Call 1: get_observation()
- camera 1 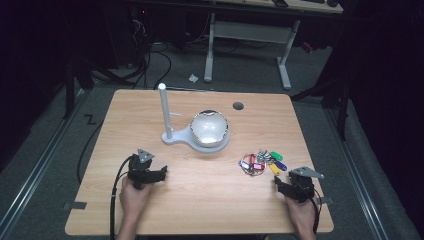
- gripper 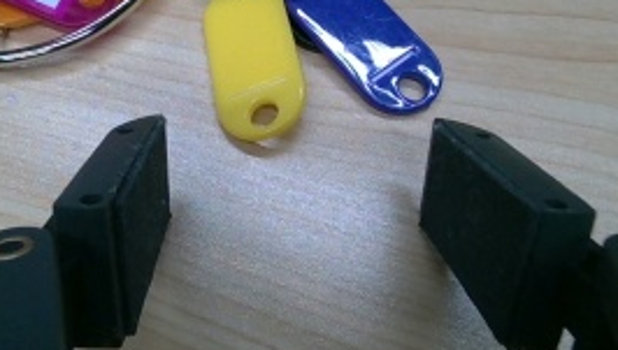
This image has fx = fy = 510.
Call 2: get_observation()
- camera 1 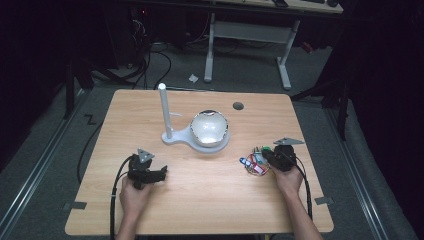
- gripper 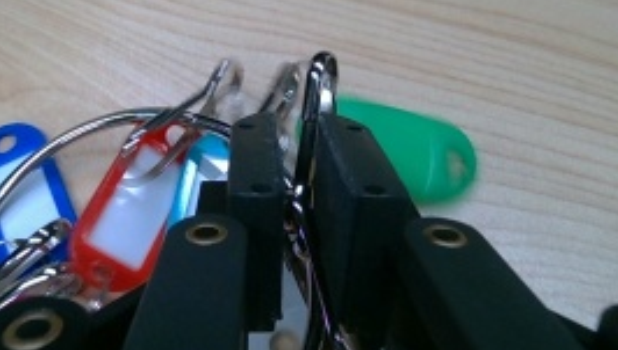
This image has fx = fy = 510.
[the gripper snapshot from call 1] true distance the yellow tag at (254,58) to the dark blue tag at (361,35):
28 mm
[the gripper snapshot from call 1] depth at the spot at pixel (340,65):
123 mm
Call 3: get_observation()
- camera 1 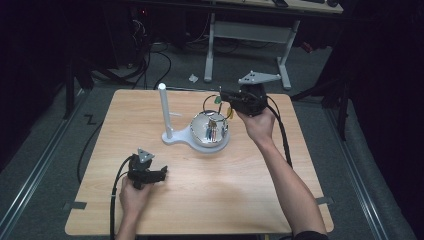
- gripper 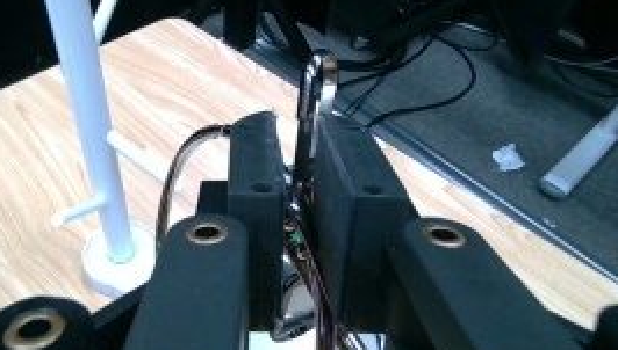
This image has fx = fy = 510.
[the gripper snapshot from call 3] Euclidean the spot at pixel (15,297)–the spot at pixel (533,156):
1436 mm
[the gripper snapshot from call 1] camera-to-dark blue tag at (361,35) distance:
125 mm
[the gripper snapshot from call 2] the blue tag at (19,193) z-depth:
126 mm
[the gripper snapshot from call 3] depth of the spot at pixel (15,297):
354 mm
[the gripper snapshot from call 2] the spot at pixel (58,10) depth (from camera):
156 mm
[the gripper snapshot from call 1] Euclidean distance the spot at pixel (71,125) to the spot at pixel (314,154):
58 mm
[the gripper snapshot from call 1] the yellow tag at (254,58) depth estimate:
117 mm
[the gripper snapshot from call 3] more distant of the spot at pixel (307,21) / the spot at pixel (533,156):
The spot at pixel (307,21)
